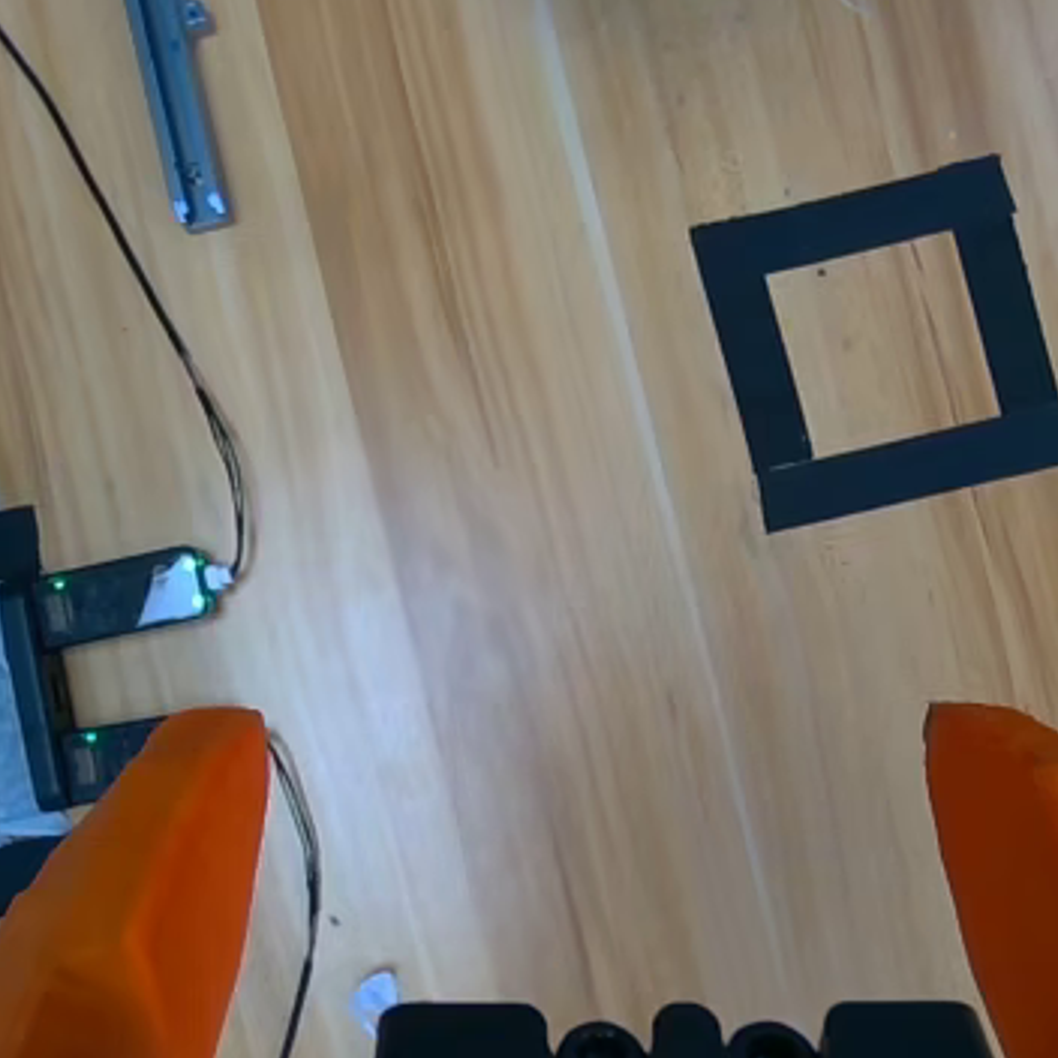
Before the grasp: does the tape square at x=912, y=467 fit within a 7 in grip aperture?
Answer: yes
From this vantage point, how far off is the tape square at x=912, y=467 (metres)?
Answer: about 0.379 m
